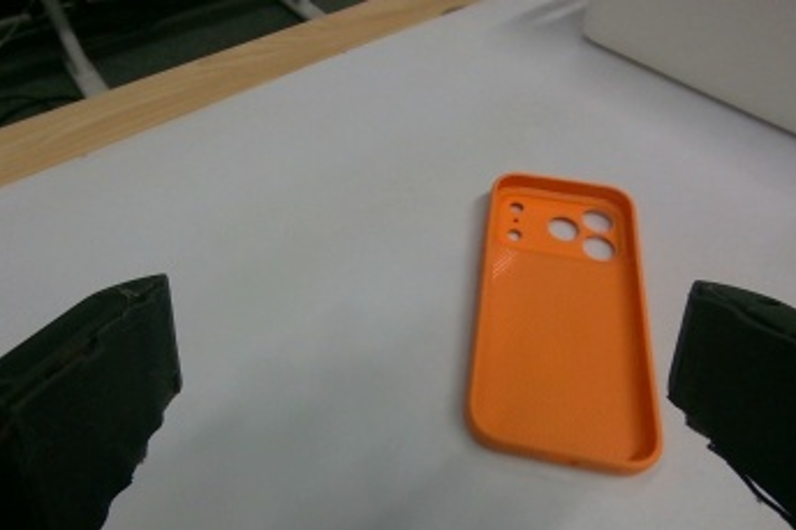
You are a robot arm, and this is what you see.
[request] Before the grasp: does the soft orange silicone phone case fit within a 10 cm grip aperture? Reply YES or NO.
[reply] YES
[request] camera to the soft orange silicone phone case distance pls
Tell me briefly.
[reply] It's 21.3 cm away.
